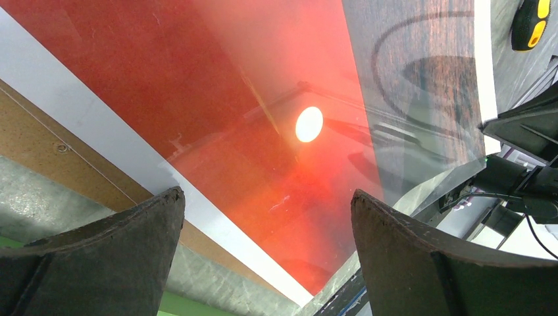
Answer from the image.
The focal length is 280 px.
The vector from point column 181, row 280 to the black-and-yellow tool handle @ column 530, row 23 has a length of 43.6 centimetres.
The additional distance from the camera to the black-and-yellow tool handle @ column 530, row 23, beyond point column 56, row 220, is 19.1 centimetres.
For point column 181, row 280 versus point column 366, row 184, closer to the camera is point column 181, row 280.
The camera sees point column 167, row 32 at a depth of 11.4 centimetres.
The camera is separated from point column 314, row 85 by 17.7 centimetres.
